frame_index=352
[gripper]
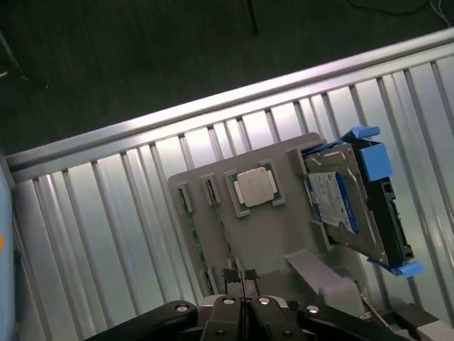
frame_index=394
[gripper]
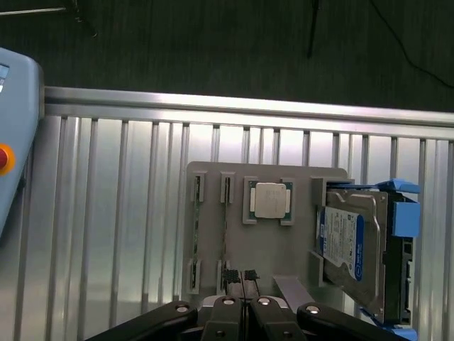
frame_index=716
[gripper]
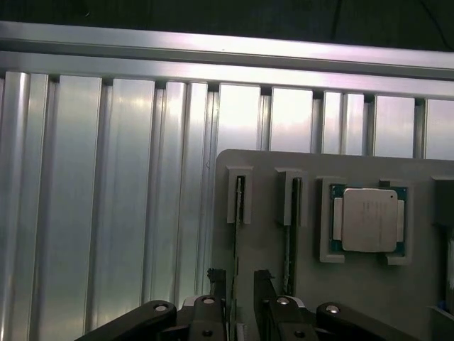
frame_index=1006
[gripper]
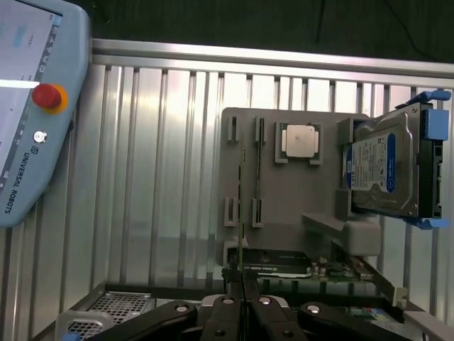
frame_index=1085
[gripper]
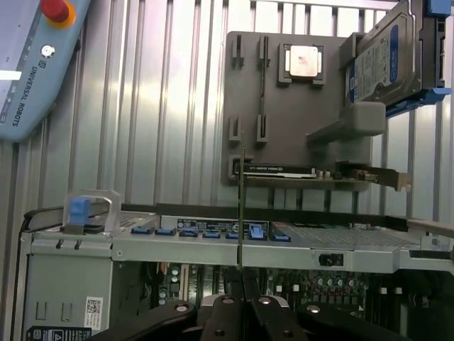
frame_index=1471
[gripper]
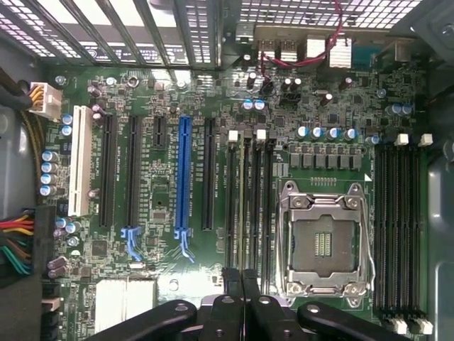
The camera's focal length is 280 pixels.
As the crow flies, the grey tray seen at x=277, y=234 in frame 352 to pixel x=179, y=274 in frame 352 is 0.136 metres.
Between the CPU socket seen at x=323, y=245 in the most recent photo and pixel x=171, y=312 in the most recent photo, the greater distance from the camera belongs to the CPU socket seen at x=323, y=245 in the most recent photo.
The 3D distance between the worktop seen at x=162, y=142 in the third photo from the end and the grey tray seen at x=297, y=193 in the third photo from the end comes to 0.199 metres.
